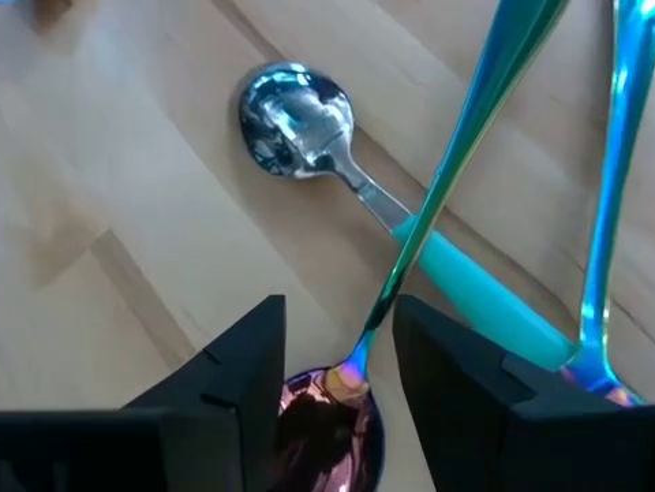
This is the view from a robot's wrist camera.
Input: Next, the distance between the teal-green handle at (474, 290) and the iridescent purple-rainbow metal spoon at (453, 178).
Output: ~3.8 cm
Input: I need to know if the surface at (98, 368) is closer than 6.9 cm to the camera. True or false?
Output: false
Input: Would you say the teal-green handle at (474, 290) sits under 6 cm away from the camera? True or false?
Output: false
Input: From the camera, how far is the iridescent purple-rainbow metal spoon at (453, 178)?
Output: ~15.1 cm
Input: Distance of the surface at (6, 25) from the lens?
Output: ~20.2 cm
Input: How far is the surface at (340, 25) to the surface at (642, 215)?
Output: ~12.4 cm
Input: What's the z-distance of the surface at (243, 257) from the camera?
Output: ~16.1 cm
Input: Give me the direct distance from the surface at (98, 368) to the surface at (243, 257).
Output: ~6.9 cm
